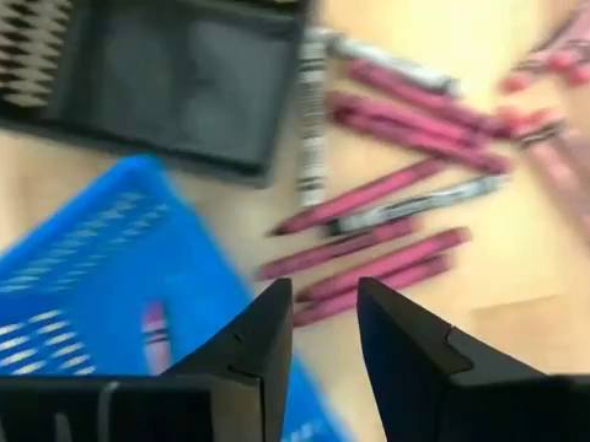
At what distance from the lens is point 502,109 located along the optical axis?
0.654 feet

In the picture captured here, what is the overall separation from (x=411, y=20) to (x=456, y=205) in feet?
0.324

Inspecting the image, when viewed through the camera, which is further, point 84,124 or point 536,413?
point 84,124

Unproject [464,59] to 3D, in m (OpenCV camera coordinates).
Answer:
(0.086, -0.082, 0.202)

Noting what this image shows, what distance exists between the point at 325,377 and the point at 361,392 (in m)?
0.020

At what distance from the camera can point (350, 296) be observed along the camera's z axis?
19.4 centimetres

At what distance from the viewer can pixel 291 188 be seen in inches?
8.11

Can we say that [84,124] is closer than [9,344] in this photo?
No

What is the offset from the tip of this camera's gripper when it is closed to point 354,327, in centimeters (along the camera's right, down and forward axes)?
(2.0, 3.4, 9.0)

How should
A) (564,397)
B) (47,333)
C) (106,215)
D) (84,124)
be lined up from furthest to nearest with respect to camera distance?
(84,124)
(47,333)
(106,215)
(564,397)

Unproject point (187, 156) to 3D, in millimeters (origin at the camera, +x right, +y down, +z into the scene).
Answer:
(-57, -34, 211)

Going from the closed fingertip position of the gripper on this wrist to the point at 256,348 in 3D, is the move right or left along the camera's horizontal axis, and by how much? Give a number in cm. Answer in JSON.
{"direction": "left", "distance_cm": 1.7}

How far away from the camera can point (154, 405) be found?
1.38 inches

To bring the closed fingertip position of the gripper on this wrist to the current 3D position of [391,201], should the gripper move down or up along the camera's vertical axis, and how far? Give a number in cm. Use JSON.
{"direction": "up", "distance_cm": 2.9}

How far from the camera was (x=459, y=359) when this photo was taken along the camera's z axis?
63 millimetres

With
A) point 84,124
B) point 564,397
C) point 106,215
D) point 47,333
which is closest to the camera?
point 564,397

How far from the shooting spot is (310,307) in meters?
0.196

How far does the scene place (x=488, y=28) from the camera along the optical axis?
0.663 feet

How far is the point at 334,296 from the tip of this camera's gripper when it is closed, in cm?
8.8

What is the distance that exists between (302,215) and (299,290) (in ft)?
0.124

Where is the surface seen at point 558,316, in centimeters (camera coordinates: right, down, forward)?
(12.8, 4.6, 19.2)

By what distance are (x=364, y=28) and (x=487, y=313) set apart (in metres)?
0.158

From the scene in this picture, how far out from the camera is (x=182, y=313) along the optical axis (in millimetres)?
206

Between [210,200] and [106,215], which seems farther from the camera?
[210,200]

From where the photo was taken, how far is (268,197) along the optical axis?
207 millimetres

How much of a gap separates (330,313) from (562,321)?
0.113m

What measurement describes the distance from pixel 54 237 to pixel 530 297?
21.8 cm
